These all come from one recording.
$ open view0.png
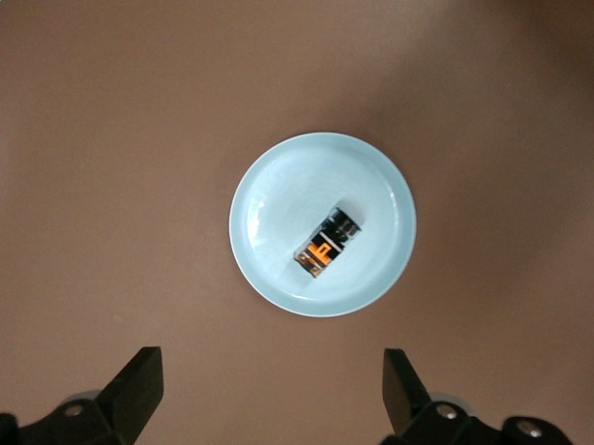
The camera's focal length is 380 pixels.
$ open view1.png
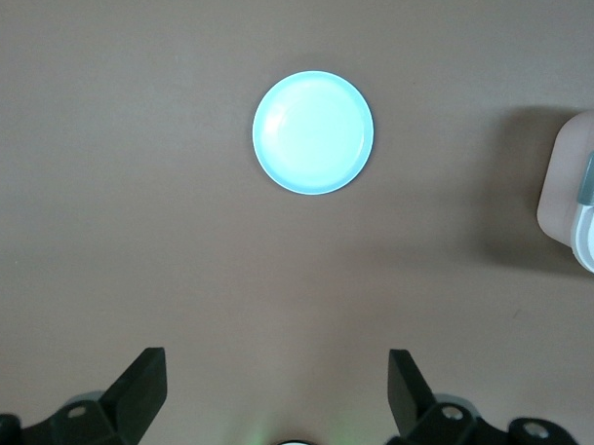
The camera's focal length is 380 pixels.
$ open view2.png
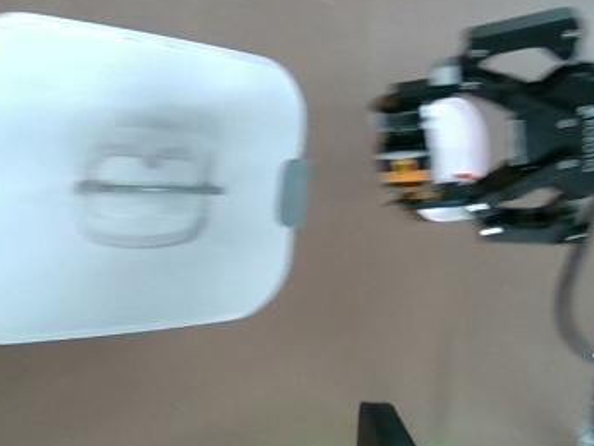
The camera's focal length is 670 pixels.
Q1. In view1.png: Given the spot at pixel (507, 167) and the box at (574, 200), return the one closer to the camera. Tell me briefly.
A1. The box at (574, 200) is nearer.

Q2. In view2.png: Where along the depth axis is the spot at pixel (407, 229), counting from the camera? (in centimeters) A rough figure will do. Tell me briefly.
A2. Estimated at 101 centimetres.

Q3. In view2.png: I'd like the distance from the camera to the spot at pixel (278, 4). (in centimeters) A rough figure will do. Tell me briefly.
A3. 77 centimetres from the camera.

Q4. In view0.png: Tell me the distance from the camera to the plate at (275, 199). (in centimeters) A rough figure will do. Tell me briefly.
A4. It's 38 centimetres away.

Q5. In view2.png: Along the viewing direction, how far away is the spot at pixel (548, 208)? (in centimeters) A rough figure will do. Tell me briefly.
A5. 40 centimetres or so.

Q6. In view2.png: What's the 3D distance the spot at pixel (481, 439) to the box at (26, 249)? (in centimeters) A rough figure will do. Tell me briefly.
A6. Estimated: 101 centimetres.

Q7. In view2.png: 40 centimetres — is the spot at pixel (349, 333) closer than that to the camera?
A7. Nope.

